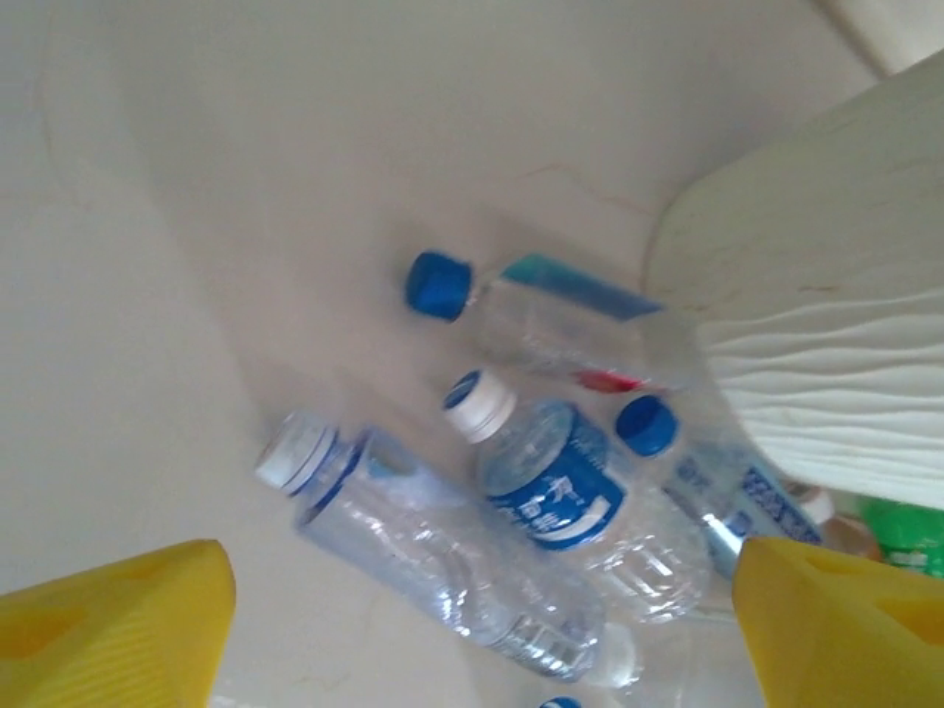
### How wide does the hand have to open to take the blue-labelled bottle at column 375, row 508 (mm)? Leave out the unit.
54

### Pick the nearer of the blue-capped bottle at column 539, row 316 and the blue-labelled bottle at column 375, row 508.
blue-labelled bottle

